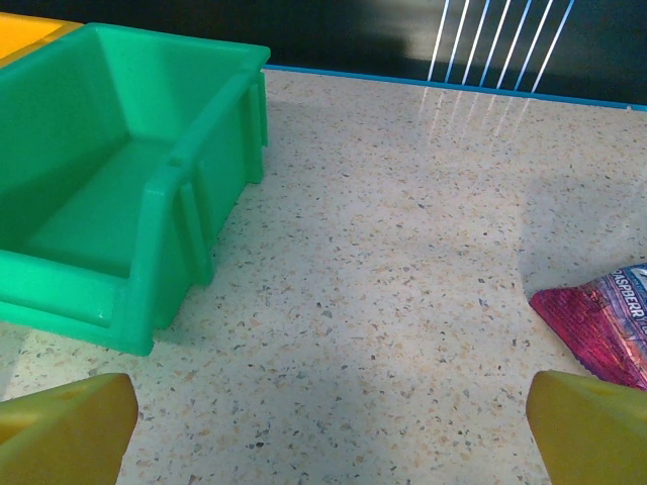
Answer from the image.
Operator: To move the green bin at column 133, row 130 closer to the middle of the picture, which way would it have to go, right or left?
Options: left | right
Robot: right
Operator: Hit the green bin at column 133, row 130 from its left side, as seen in the image: would it move toward the picture's middle?
Options: no | yes
Robot: yes
